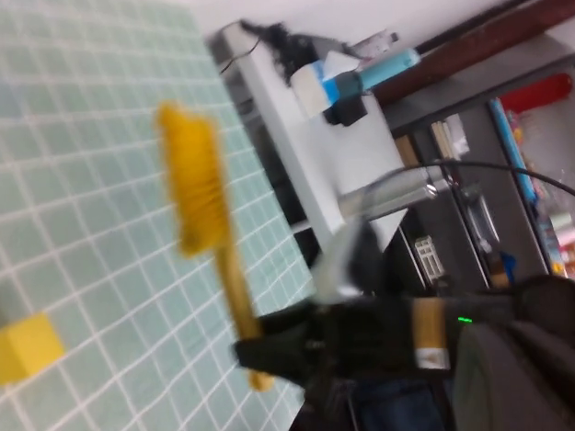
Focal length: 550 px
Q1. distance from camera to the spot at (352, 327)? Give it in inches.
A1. Approx. 16.5 inches.

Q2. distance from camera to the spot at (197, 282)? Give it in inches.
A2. Approx. 25.9 inches.

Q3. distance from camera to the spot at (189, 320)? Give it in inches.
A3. Approx. 24.3 inches.

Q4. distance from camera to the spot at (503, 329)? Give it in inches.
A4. Approx. 4.2 inches.

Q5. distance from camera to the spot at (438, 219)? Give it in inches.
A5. Approx. 79.0 inches.

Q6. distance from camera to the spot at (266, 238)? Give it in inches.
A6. Approx. 33.6 inches.

